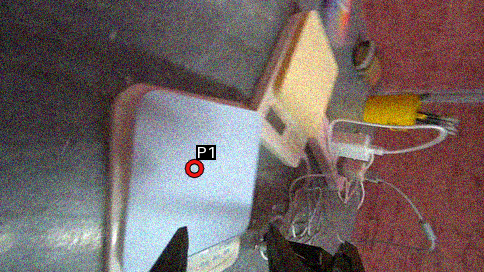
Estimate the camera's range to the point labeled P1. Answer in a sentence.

In this image, the depth of the point labeled P1 is roughly 14.6cm.

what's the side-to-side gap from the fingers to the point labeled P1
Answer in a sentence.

Relative to the jaws, the side-to-side position of the point labeled P1 is 2.7cm left.

